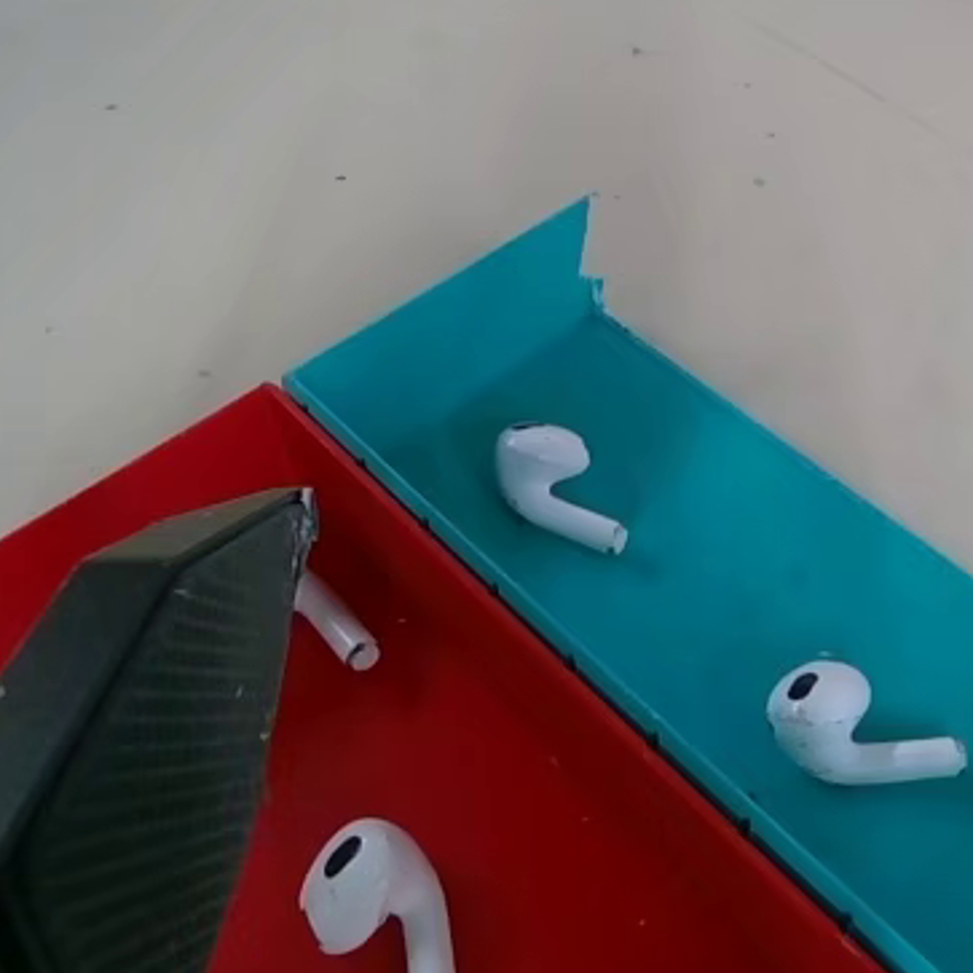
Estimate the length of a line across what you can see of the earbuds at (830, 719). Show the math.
Physical size ~ 2.7 cm
Endpoints: (777, 682), (920, 782)
Size in the image = sqrt((920 - 777)**2 + (782 - 682)**2) = 174 px
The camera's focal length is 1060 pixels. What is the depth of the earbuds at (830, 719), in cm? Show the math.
Distance from the camera = focal length * physical size / size in the image = 1060 * 2.7 / 174 = 16.4 cm
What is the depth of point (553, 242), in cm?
22.1
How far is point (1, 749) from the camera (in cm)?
6.0
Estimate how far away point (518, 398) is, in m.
0.228
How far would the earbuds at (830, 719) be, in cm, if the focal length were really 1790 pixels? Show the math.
Distance from the camera = focal length * physical size / size in the image = 1790 * 2.7 / 174 = 27.8 cm
